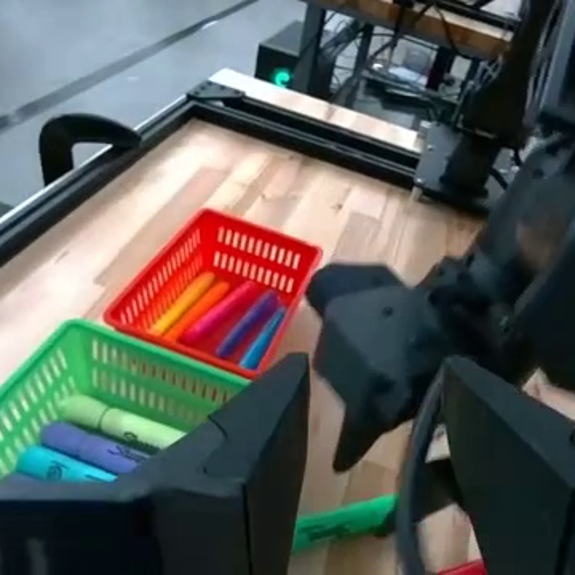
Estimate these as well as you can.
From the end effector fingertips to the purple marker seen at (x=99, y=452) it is 261 millimeters.
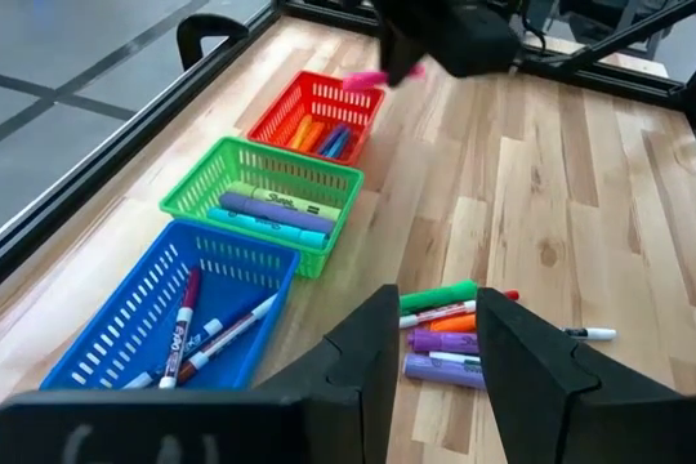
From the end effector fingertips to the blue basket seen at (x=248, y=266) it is 292 millimeters.
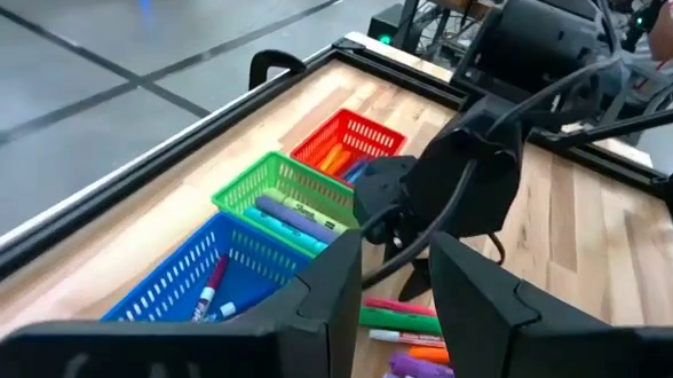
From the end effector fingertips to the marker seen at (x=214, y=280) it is 306 millimeters.
